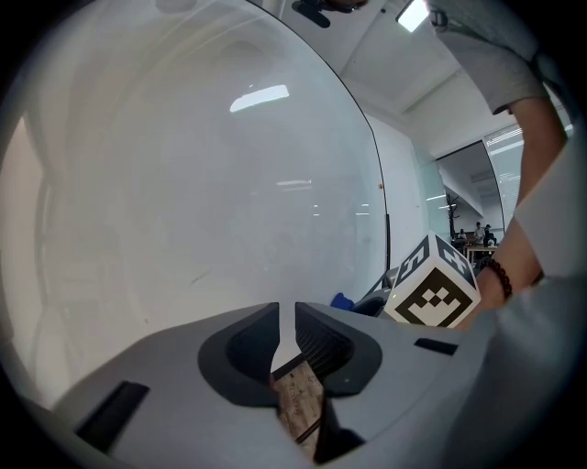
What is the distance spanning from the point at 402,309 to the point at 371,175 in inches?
22.48

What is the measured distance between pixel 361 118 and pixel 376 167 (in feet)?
0.90

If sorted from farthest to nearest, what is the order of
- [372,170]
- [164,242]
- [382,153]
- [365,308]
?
[382,153], [372,170], [365,308], [164,242]

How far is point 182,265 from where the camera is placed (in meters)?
0.10

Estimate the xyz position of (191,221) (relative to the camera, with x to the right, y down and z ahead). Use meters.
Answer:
(-0.089, -0.011, 0.105)

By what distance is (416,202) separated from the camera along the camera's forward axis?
4.420ft

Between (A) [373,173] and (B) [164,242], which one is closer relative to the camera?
(B) [164,242]

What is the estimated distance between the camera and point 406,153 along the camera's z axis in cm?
135.0

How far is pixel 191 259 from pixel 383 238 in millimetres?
794

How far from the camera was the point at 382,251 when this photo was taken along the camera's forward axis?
2.037 ft

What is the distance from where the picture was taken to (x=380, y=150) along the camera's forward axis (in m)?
1.22

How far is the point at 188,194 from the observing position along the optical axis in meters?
0.10

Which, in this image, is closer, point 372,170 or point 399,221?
point 372,170

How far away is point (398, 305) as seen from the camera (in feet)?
0.33

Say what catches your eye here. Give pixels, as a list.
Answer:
- ceiling light panel [413, 16]

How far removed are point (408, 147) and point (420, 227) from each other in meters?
1.12

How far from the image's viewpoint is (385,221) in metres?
0.70

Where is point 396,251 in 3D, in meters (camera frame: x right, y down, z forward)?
(1.062, 0.182, 1.223)
